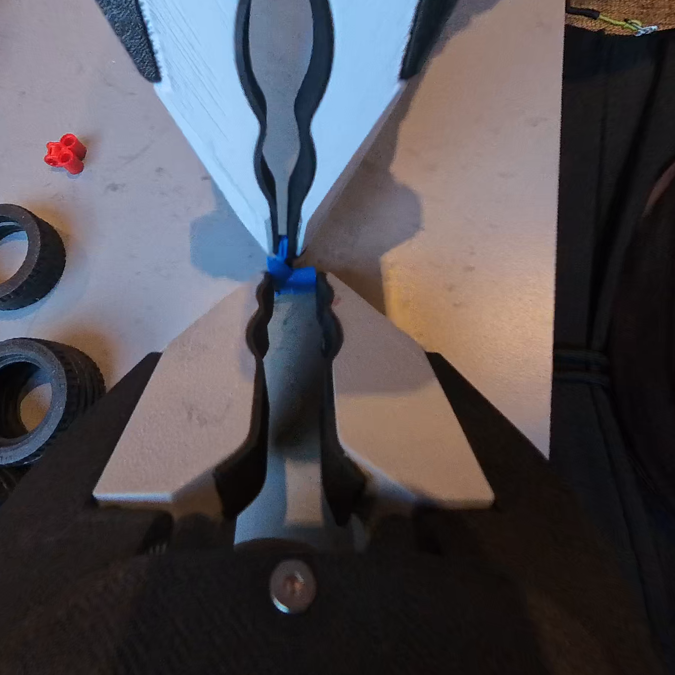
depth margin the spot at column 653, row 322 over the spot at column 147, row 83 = 5 centimetres
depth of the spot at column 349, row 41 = 9 centimetres
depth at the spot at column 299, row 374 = 15 centimetres
